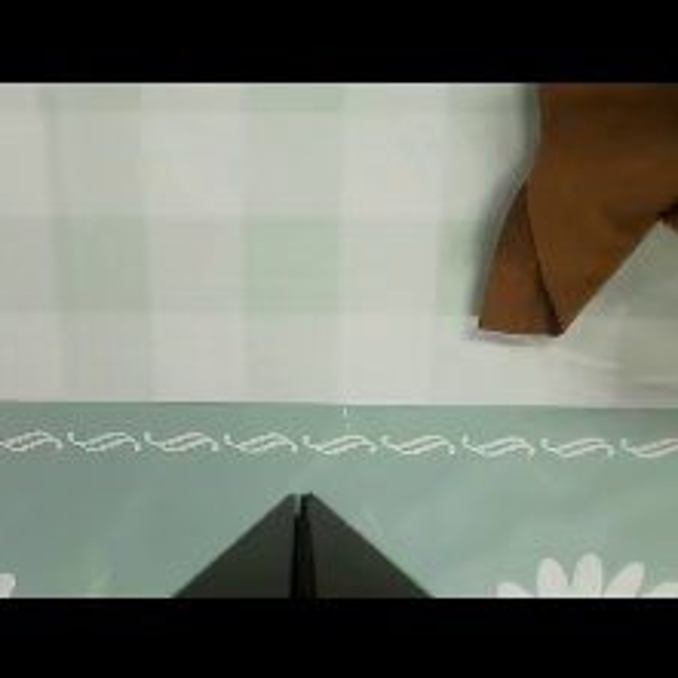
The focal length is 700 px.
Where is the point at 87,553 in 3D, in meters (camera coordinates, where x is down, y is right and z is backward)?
(0.108, -0.126, -0.340)

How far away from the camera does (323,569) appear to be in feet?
0.484

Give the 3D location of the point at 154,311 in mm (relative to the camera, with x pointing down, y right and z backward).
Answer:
(-13, -83, -314)

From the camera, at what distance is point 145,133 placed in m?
0.295

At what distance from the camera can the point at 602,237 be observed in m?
0.307

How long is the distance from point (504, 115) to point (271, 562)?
0.738 feet

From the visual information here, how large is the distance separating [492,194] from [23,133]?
0.655ft

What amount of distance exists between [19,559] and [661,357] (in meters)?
0.323

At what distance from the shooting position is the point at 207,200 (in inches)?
11.95

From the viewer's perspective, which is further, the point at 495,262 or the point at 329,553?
the point at 495,262

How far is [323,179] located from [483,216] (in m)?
0.071

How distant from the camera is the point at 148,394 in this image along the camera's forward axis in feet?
1.061

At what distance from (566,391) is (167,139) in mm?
212

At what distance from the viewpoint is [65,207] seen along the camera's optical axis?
0.300m

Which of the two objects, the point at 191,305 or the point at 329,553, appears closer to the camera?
the point at 329,553

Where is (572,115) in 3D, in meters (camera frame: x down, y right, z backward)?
(-0.090, 0.093, -0.297)

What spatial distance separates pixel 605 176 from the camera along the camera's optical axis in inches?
11.81

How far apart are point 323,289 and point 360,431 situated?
70mm

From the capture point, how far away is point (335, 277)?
0.315m

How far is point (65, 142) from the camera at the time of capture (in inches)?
11.57
